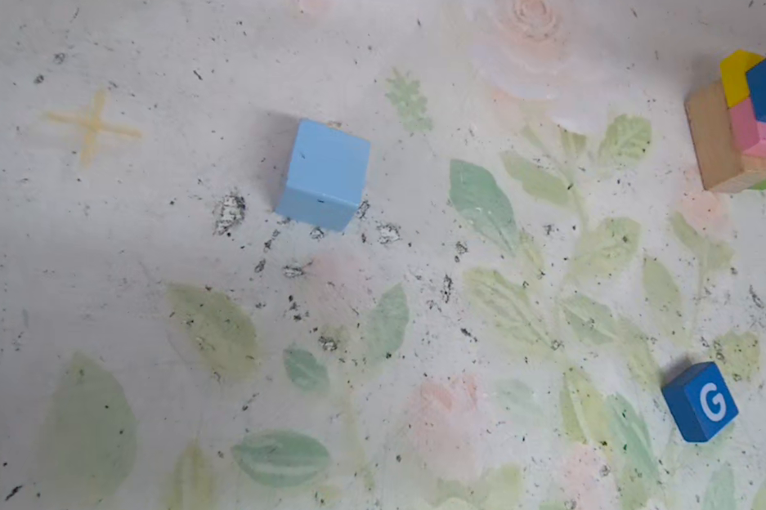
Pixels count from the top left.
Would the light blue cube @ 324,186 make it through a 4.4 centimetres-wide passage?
yes
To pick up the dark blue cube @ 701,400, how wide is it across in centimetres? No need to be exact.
I'd estimate 3 centimetres.
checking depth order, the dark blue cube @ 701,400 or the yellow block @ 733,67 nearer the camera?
the dark blue cube
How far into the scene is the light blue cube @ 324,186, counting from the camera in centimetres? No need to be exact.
I'd estimate 22 centimetres.
